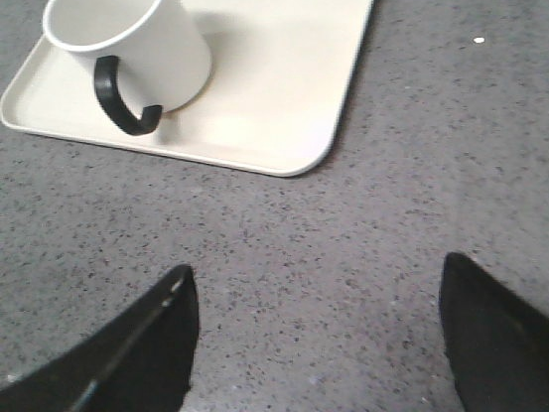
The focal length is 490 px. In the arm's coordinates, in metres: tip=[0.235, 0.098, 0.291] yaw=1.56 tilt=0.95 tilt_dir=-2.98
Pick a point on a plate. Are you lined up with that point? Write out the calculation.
Plate: at (287, 56)
Where the gripper would land, going straight down: (408, 395)
Gap right in the picture ≈ -0.067 m
Gap up in the picture ≈ 0.252 m
Picture right, in the arm's axes = (cos(yaw), sin(yaw)) = (cos(1.56), sin(1.56)) = (0.011, 1.000)
Picture up, in the arm's axes = (-sin(yaw), cos(yaw)) = (-1.000, 0.011)
Move = gap right × picture right + gap up × picture up = -0.067 × (0.011, 1.000) + 0.252 × (-1.000, 0.011) = (-0.253, -0.064) m
Target = tip + move = (0.235, 0.098) + (-0.253, -0.064) = (-0.018, 0.034) m
Length of the move = √((-0.253)² + (-0.064)²) = 0.261 m
Lined up (within 0.02 m)? 0.261 ≥ 0.02, so no
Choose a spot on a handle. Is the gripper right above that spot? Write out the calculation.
Handle: at (121, 105)
Where the gripper would land, going straight down: (408, 395)
Gap right in the picture ≈ -0.161 m
Gap up in the picture ≈ 0.174 m
Picture right, in the arm's axes = (cos(yaw), sin(yaw)) = (cos(1.56), sin(1.56)) = (0.011, 1.000)
Picture up, in the arm's axes = (-sin(yaw), cos(yaw)) = (-1.000, 0.011)
Move = gap right × picture right + gap up × picture up = -0.161 × (0.011, 1.000) + 0.174 × (-1.000, 0.011) = (-0.176, -0.159) m
Target = tip + move = (0.235, 0.098) + (-0.176, -0.159) = (0.059, -0.061) m
Length of the move = √((-0.176)² + (-0.159)²) = 0.237 m
Lined up (within 0.02 m)? 0.237 ≥ 0.02, so no
